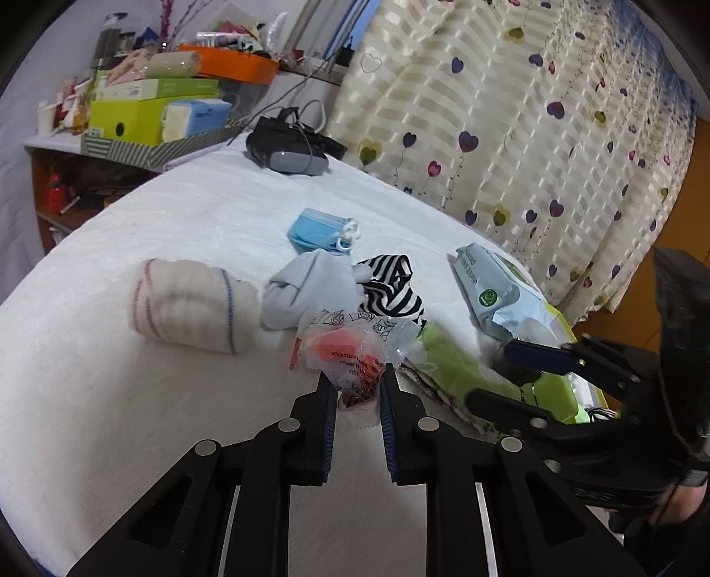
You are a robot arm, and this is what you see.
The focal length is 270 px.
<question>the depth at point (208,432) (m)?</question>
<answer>0.116 m</answer>
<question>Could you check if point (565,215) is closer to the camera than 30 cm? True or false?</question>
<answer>False</answer>
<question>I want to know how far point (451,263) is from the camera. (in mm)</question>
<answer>403 mm</answer>
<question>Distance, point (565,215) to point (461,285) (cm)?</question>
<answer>77.9 cm</answer>
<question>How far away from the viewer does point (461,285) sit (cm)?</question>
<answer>36.4 cm</answer>
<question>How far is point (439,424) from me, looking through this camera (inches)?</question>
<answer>3.0 in</answer>
